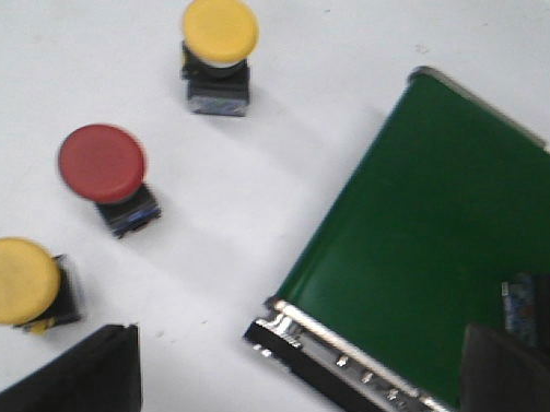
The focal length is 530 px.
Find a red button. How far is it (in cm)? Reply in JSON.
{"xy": [101, 157], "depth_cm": 24.6}
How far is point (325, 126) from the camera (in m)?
0.351
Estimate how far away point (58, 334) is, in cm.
29.6
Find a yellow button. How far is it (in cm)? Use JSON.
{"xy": [11, 278], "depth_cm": 22.8}
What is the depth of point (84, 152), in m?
0.245
